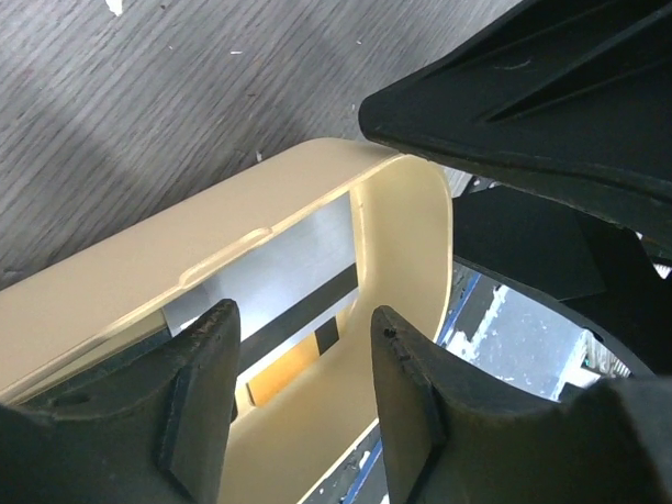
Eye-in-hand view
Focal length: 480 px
Prompt: How far is pixel (100, 111) from where the picture was taken? Answer in a sentence.
Response: Seen from the camera, pixel (100, 111) lies at a depth of 0.114m.

Prompt: Depth estimate for pixel (167, 447), please. Answer in a sentence.
Response: Along the camera's viewing axis, pixel (167, 447) is 0.072m out.

Prompt: closer one? pixel (404, 382) / pixel (90, 147)
Answer in a sentence.
Response: When pixel (404, 382) and pixel (90, 147) are compared by distance to the camera, the closer is pixel (404, 382).

Prompt: How far away from the viewer does pixel (82, 9) sit? Answer in a sentence.
Response: Seen from the camera, pixel (82, 9) lies at a depth of 0.105m.

Prompt: what is distance of pixel (185, 18) to the camera
Answer in a sentence.
Response: Pixel (185, 18) lies at roughly 0.124m from the camera.

